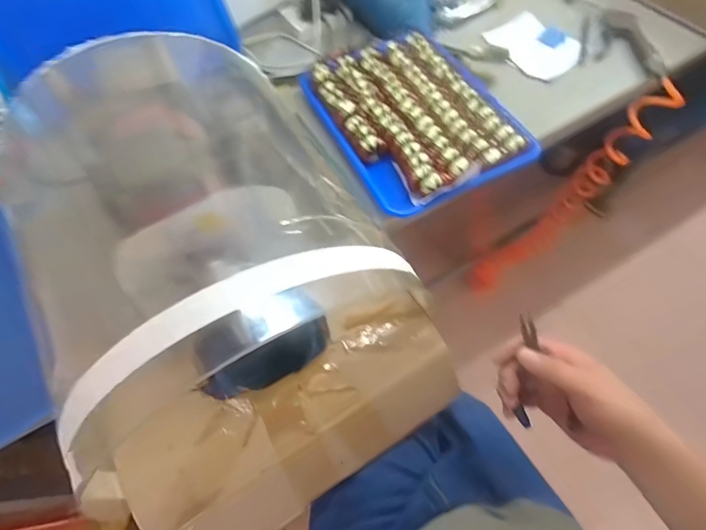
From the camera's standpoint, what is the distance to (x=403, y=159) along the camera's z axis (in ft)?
1.66

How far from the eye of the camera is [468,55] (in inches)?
24.75

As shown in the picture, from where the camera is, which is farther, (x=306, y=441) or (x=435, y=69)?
(x=435, y=69)

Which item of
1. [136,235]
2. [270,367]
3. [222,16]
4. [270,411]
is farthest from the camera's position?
[222,16]

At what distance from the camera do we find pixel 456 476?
1.393 ft

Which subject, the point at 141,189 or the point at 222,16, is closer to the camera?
the point at 141,189

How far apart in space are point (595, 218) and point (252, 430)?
51.94 inches

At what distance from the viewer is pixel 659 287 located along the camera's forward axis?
1569mm

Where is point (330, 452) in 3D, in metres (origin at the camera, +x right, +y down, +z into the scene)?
(-0.023, 0.195, 0.385)

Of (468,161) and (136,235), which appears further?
(468,161)

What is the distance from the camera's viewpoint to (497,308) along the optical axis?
120.4 cm

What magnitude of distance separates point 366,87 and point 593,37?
1.375 feet

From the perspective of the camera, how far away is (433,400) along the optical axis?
42.1cm

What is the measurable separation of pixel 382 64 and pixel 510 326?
0.94 metres

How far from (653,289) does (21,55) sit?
2.10 metres

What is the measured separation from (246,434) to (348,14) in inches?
27.05

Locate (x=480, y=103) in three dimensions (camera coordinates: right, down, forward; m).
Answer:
(0.180, -0.230, 0.526)

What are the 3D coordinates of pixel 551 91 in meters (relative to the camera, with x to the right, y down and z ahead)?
(0.321, -0.281, 0.600)

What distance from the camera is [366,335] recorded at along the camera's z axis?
1.360 feet

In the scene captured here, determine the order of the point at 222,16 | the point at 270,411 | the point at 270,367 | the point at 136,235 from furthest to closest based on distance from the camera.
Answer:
the point at 222,16, the point at 270,367, the point at 270,411, the point at 136,235

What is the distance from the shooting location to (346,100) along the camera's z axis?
0.54m

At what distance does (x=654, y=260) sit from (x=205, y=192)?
1.84 meters

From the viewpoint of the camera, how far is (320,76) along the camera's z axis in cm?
56.5
